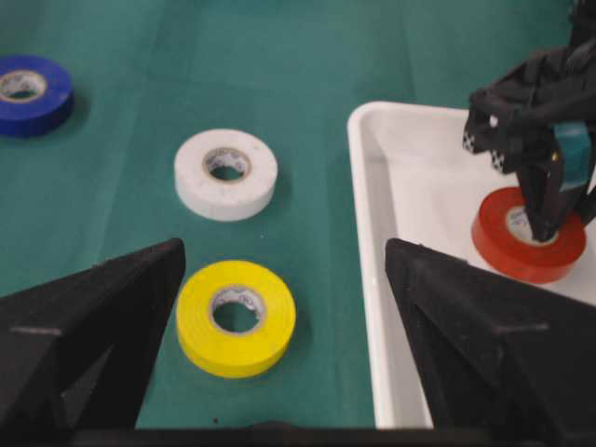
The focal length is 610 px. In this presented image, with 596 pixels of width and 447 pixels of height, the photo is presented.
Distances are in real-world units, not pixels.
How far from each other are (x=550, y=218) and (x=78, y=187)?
0.31 m

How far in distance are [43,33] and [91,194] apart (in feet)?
0.61

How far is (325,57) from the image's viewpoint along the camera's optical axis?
1.821ft

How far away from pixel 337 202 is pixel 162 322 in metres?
0.32

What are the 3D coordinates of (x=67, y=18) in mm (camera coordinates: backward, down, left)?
(-533, -189, 200)

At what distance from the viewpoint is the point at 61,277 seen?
0.38 meters

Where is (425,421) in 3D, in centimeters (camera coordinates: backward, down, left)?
(-35.8, 11.2, -7.8)

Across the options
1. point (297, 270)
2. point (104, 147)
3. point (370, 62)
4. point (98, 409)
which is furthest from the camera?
point (370, 62)

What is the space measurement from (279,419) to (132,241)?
0.501 ft

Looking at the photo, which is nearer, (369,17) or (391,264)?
(391,264)

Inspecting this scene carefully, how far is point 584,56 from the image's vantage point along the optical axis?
323mm

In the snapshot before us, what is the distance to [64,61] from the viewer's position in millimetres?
498

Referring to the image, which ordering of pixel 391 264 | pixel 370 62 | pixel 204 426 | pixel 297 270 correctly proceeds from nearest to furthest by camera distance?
pixel 391 264 → pixel 204 426 → pixel 297 270 → pixel 370 62

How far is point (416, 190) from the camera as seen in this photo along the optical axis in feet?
1.54

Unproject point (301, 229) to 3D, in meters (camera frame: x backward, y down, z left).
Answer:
(-0.431, -0.002, -0.005)

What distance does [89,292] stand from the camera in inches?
4.23

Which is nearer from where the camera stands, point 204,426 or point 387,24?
point 204,426

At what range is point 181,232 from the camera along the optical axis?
41.3cm

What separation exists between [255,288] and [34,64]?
0.26m

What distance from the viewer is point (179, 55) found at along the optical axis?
0.53 metres

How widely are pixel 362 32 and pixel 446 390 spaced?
0.52 metres

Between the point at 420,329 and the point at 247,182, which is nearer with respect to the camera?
the point at 420,329

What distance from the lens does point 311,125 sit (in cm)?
49.8
